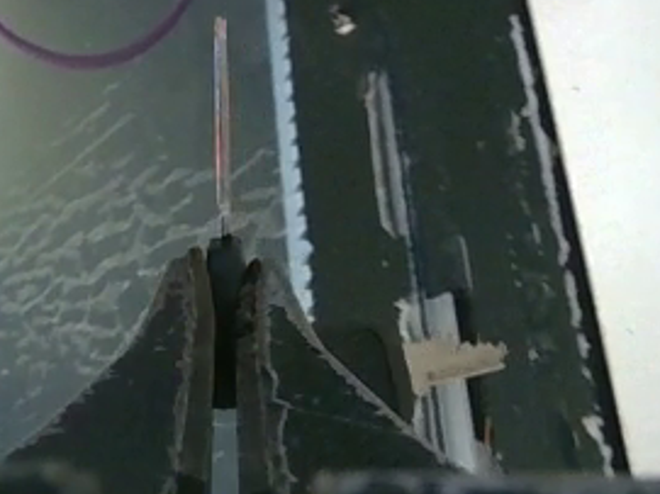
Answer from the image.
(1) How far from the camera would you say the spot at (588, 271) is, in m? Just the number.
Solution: 0.343
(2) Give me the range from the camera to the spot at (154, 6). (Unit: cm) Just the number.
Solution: 57.1
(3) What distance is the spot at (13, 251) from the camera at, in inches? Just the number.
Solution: 24.7
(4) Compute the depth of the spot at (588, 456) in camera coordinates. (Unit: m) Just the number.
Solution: 0.329
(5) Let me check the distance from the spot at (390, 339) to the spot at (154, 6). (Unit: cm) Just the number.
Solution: 27.3
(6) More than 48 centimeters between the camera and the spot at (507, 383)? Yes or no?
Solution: no
